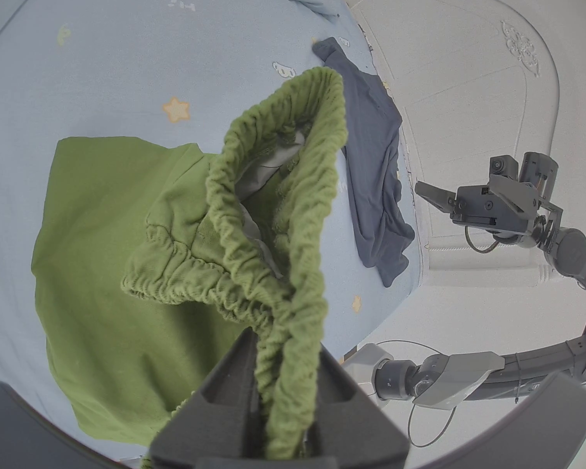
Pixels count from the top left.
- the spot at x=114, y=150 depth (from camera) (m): 0.141
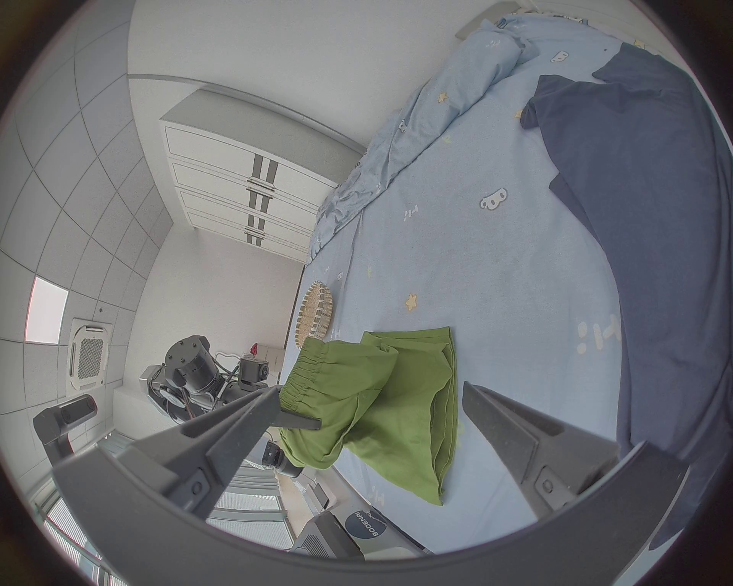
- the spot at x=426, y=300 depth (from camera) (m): 0.352
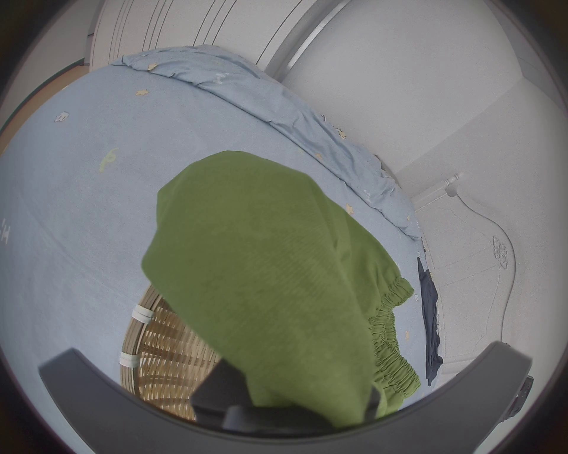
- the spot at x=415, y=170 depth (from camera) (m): 1.245
